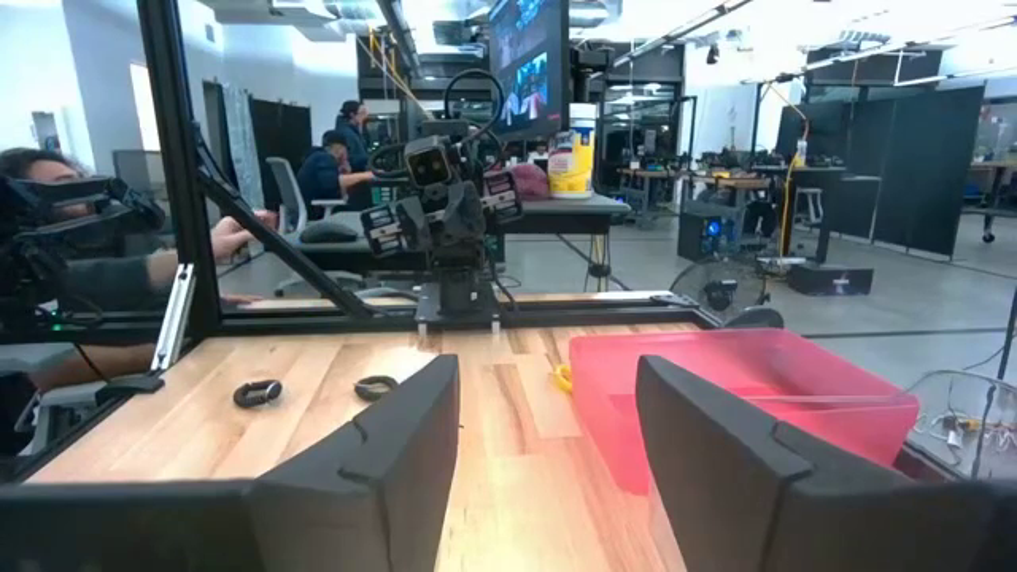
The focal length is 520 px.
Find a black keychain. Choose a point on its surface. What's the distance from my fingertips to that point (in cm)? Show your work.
Where the fingertips would meet: at (553, 377), depth ≈ 10.9 cm
Black keychain: at (259, 391), depth ≈ 54.0 cm
Ahead = object depth - fingertip depth = 54.0 - 10.9 = 43.1 cm
Right of the fingertips ≈ -26.8 cm
Down from the fingertips ≈ 8.9 cm
Total distance = √(ahead² + right² + down²) = √(43.1² + (-26.8)² + 8.9²) = 51.5 cm
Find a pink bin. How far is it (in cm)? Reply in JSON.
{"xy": [852, 412], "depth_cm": 38.7}
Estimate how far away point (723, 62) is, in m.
5.166
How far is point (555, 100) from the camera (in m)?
1.031
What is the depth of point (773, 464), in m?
0.063
